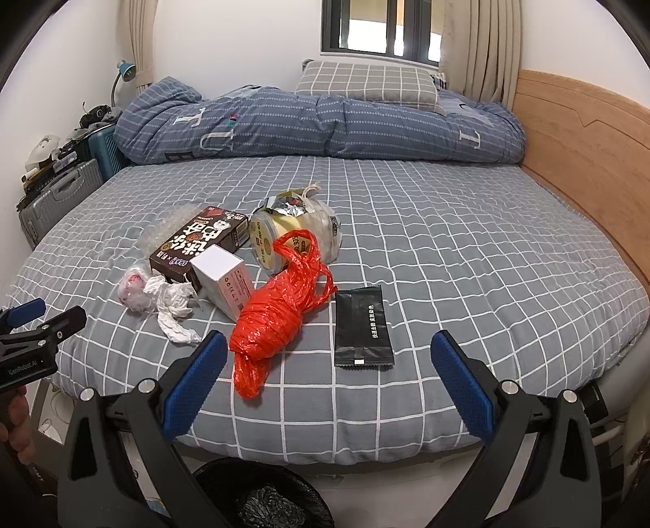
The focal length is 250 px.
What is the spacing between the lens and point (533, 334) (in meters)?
0.250

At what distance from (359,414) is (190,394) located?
0.183m

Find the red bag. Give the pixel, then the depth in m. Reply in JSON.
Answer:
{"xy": [276, 312], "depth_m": 0.228}

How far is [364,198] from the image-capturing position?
56.2cm

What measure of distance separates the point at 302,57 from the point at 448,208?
1.094 m

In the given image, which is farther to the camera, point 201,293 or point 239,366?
point 201,293

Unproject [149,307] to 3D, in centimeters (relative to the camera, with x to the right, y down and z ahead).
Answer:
(-24.2, 5.7, 26.8)

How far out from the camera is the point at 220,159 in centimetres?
82.9

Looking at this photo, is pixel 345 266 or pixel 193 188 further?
pixel 193 188

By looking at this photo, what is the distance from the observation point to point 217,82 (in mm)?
964

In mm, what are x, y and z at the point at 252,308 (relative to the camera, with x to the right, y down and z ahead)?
(-74, 42, 228)

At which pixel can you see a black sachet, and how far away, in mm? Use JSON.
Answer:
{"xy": [363, 327], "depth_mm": 273}

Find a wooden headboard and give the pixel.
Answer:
(589,162)

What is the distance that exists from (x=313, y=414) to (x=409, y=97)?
1.041 meters

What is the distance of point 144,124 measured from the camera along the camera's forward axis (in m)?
0.740

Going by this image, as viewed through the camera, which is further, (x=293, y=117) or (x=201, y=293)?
(x=293, y=117)

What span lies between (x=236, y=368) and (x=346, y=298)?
160 mm

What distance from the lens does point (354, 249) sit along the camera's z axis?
395 mm

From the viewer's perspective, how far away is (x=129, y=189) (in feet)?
2.124

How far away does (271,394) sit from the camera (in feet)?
0.684
